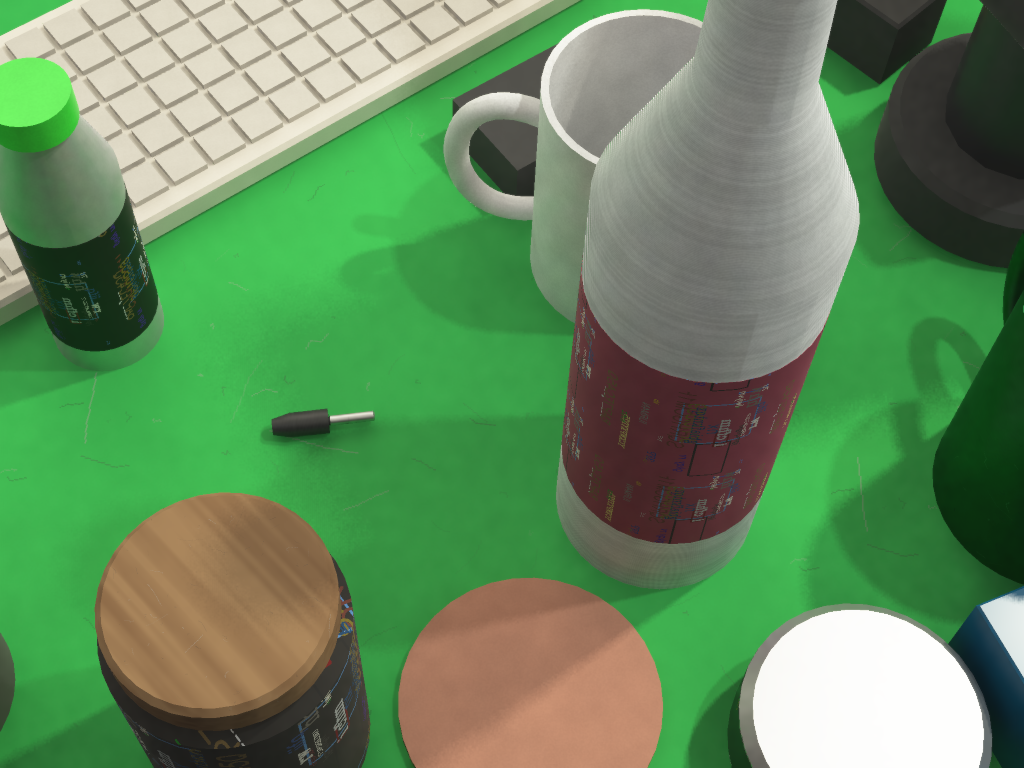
Question: Between the bottle near 73,222 and the jar near 232,639, which is further from where the shot was taken? Use a full sentence.
Answer: Measured from the camera, the farther of the jar near 232,639 and the bottle near 73,222 is the bottle.

Question: Between the plug near 314,422 and pixel 873,115, which is further from where the shot was taken? Use a full sentence.
Answer: Measured from the camera, the farther of pixel 873,115 and the plug near 314,422 is pixel 873,115.

Question: Between pixel 740,338 and pixel 313,525, which is further from where the shot was taken? Use a full sentence.
Answer: Measured from the camera, the farther of pixel 313,525 and pixel 740,338 is pixel 313,525.

Question: Between pixel 364,361 and pixel 82,766, which is further from where the shot was taken? Use a full sentence.
Answer: Measured from the camera, the farther of pixel 82,766 and pixel 364,361 is pixel 364,361.

Question: Between pixel 314,727 and pixel 127,523, which is further from where the shot was taken? Use a full sentence.
Answer: Measured from the camera, the farther of pixel 127,523 and pixel 314,727 is pixel 127,523.

Question: Could you work out the distance between the bottle near 73,222 and pixel 740,338? Give it in cm. Use a full sentence.
Answer: Between the bottle near 73,222 and pixel 740,338, the distance is 25 cm.

Question: Pixel 364,361 to the plug near 314,422, how far? Give it in cm. Use a full sentence.
Answer: The direct distance between pixel 364,361 and the plug near 314,422 works out to 4 cm.

